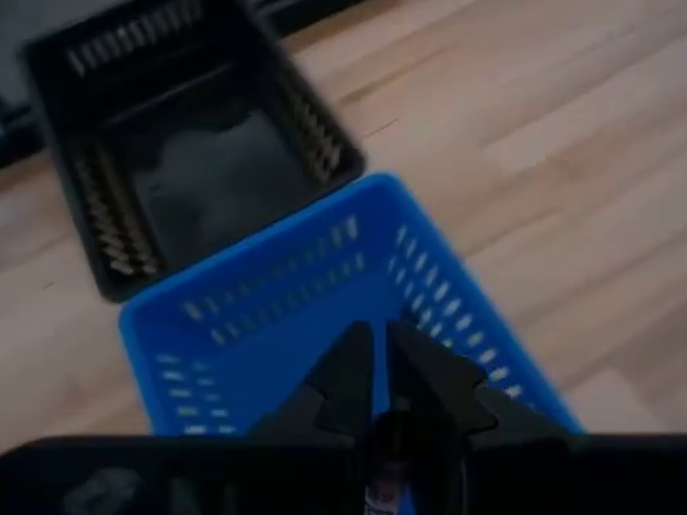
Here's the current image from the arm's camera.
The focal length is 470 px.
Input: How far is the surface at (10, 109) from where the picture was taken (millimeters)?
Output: 254 mm
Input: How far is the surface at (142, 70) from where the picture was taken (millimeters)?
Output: 257 mm
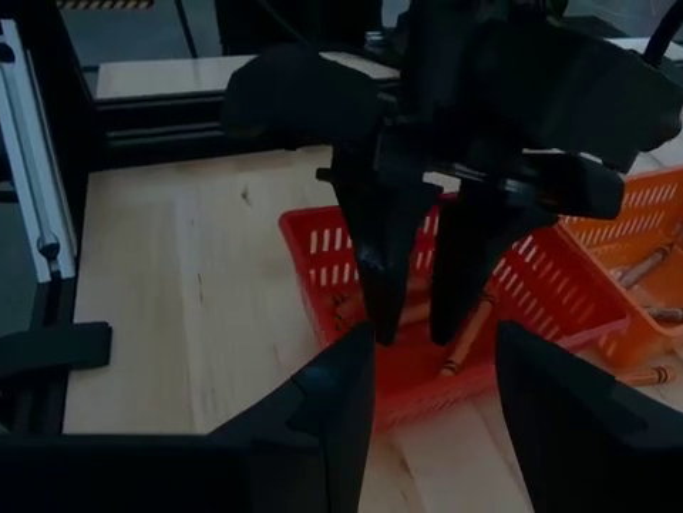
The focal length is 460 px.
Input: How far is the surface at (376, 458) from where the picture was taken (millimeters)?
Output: 219 mm
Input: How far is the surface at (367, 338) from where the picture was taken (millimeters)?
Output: 92 mm
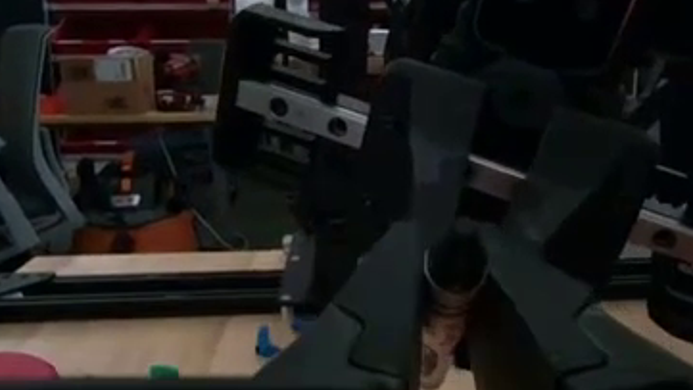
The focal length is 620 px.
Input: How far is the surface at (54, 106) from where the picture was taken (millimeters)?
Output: 2545 mm
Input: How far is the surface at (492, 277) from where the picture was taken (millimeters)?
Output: 84 mm
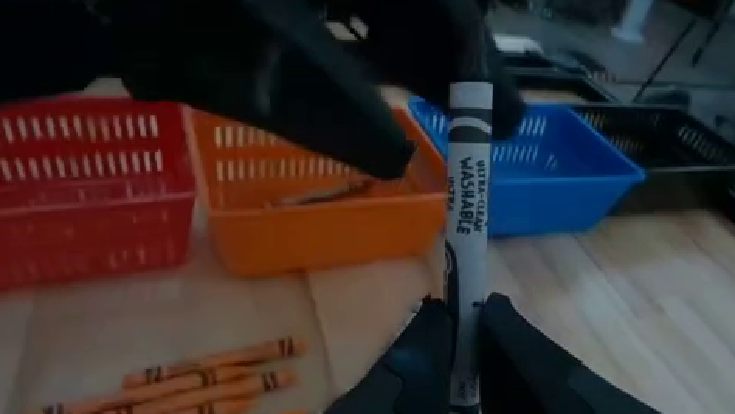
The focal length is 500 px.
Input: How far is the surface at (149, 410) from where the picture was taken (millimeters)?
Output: 220 mm
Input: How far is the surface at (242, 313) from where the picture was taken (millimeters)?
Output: 276 mm
